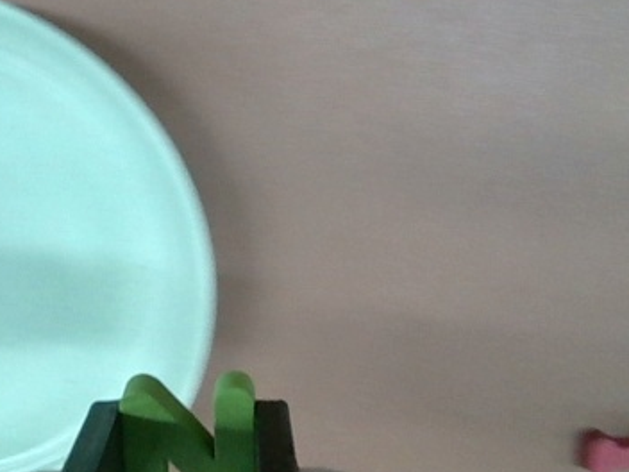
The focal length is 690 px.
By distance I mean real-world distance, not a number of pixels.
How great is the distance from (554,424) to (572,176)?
0.10m

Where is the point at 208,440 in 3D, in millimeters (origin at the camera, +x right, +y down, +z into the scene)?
(-22, 42, 145)

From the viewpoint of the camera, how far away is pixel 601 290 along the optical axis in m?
0.28

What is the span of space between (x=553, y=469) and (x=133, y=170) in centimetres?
20.9

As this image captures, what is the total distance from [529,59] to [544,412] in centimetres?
13.9

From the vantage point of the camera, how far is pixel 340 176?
0.25m

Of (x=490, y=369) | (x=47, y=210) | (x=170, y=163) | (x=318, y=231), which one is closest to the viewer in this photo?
(x=170, y=163)

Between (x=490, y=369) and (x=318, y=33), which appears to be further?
(x=490, y=369)

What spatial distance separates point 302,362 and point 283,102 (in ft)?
0.33

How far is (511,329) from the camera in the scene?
28.0 cm

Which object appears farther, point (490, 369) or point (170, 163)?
point (490, 369)

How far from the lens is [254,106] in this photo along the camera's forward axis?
24.0 centimetres

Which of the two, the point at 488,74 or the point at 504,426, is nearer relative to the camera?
the point at 488,74

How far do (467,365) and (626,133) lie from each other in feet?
0.34

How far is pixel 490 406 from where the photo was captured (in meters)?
0.29

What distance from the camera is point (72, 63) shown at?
0.660ft

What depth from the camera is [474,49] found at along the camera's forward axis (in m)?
0.25

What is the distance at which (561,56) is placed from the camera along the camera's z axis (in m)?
0.25

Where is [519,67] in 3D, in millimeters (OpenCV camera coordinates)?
(72, -60, 251)

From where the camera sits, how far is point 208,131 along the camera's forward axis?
0.24m

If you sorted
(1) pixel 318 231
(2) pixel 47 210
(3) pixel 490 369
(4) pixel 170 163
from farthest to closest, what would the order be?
1. (3) pixel 490 369
2. (1) pixel 318 231
3. (2) pixel 47 210
4. (4) pixel 170 163

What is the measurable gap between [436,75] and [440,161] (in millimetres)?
31

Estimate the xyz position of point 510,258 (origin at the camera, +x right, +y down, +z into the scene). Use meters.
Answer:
(0.073, 0.008, 0.272)
